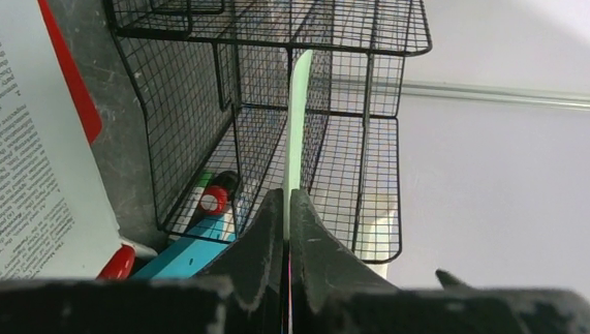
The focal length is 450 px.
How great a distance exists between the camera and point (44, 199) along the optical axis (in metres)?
0.25

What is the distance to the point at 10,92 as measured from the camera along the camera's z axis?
207mm

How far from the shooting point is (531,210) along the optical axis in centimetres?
95.1

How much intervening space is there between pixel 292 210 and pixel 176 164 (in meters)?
0.41

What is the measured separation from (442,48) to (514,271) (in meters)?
0.48

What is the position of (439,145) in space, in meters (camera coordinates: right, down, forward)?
(0.332, -0.051, 1.022)

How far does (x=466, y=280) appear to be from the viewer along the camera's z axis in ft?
3.03

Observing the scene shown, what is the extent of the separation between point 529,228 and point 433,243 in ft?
0.66

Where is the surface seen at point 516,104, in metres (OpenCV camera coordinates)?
(0.514, -0.145, 1.028)

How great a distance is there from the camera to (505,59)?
91.7 centimetres

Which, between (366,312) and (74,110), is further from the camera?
(74,110)

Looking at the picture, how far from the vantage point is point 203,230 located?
0.54 meters

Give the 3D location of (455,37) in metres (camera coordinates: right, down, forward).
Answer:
(0.320, -0.259, 0.879)

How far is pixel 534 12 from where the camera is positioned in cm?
78.5

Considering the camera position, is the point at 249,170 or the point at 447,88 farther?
the point at 447,88

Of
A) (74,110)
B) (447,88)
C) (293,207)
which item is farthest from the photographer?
(447,88)

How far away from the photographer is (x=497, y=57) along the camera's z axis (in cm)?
91.6

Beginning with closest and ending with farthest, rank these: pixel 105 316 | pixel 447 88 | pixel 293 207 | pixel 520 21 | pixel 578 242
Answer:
1. pixel 105 316
2. pixel 293 207
3. pixel 520 21
4. pixel 578 242
5. pixel 447 88

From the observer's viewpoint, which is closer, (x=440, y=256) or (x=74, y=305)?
(x=74, y=305)

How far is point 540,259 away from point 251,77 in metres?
0.69

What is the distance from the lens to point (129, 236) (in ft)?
1.39

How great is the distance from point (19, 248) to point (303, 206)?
0.19m

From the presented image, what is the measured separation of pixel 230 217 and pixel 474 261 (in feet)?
1.86
